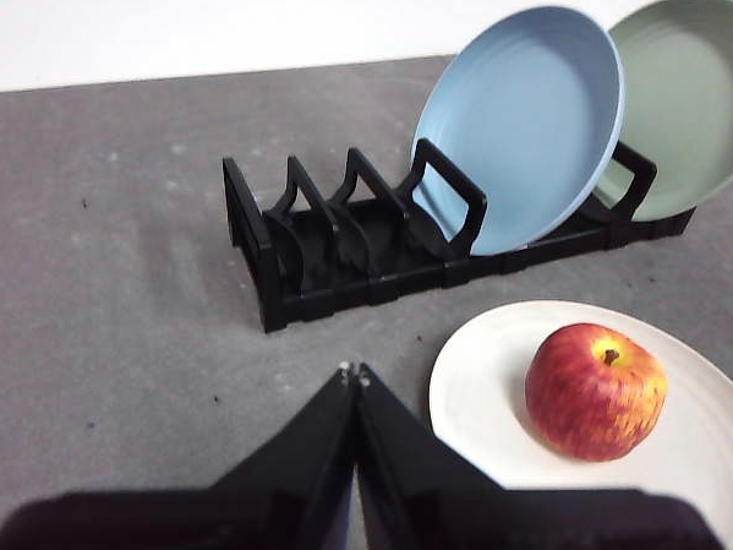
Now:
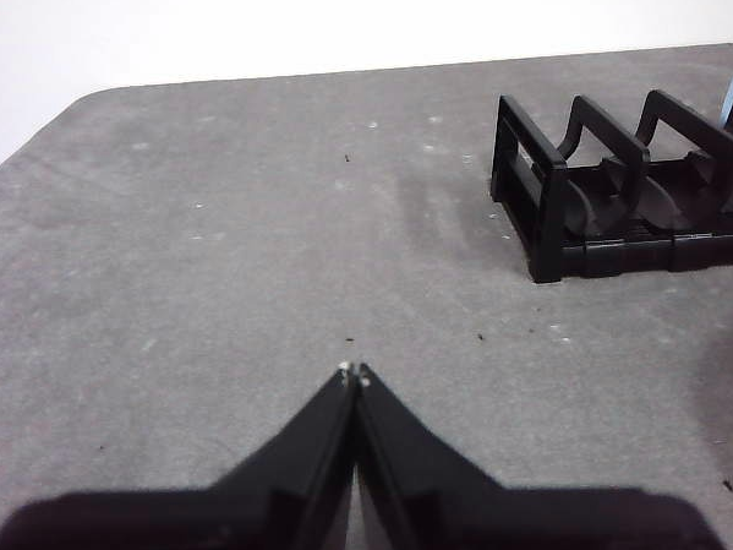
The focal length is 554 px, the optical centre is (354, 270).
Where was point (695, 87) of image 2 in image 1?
[407, 106]
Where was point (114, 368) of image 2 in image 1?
out of view
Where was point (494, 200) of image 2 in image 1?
[234, 245]
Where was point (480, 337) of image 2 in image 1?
[215, 399]
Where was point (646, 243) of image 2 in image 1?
[349, 287]
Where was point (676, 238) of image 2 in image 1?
[370, 281]
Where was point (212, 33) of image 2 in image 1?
out of view
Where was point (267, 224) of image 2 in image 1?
out of view
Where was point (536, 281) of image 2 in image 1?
[266, 331]
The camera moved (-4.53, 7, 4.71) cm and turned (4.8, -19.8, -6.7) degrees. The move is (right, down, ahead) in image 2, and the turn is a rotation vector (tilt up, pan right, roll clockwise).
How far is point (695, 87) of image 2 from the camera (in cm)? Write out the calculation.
In image 1: (407, 106)
Lens distortion: small
Without the rotation = (407, 106) rotated by (-4.8, 19.8, 6.7) degrees = (630, 161)
Disparity in y = 161 − 87 = 74 px
Pixels from centre = 161 − 270 = -109 px
Depth = (focal length × move down − pixels from centre × move ahead) ÷ disparity = (554 × 7 − (-109) × 4.71) ÷ 74 = (3878 − (-513.39)) ÷ 74 = 4391.39 ÷ 74 = 59.3 cm
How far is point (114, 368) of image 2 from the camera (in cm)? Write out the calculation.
In image 1: out of view, so can't triangulate
Depth ≈ 30.6 cm
